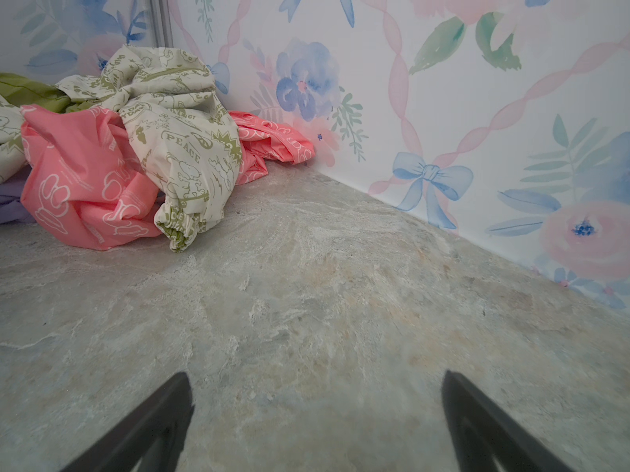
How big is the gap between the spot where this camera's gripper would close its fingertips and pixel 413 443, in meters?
0.203

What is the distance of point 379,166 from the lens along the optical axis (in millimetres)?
542

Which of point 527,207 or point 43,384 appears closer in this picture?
point 43,384

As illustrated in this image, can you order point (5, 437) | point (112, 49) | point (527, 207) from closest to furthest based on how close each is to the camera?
point (5, 437) → point (527, 207) → point (112, 49)

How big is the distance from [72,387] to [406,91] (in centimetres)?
55.9

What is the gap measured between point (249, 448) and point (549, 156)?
53.4 cm

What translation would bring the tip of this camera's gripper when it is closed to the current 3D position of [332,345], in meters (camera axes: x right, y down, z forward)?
(0.019, 0.062, 0.193)

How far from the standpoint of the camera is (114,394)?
0.221 meters

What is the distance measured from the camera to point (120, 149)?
1.038ft

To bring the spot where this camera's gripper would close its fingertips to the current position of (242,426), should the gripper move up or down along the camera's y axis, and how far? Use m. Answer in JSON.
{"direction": "down", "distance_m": 0.098}

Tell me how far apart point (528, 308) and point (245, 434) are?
0.409m

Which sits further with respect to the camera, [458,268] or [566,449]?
[458,268]

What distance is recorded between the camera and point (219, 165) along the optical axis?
379 millimetres

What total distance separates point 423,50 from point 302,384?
485 mm

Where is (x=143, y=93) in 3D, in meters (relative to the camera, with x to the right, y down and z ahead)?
(-0.260, -0.204, 0.405)

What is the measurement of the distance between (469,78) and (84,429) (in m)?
0.594

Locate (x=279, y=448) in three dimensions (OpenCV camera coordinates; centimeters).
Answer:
(-2.8, 16.1, 21.3)

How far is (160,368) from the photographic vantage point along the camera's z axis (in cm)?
24.1

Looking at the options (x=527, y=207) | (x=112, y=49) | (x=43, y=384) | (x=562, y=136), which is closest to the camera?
(x=43, y=384)

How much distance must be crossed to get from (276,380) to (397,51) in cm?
49.2

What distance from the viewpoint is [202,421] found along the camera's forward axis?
0.715 ft

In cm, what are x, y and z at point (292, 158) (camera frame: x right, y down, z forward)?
(-4.8, -14.8, 54.4)

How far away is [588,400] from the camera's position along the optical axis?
0.963ft

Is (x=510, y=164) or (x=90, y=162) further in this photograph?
(x=510, y=164)

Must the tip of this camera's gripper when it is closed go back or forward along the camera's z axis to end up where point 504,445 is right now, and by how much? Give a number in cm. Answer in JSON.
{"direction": "back", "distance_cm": 3.1}

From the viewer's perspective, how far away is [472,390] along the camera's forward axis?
0.261 feet

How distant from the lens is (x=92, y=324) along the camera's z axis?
10.20 inches
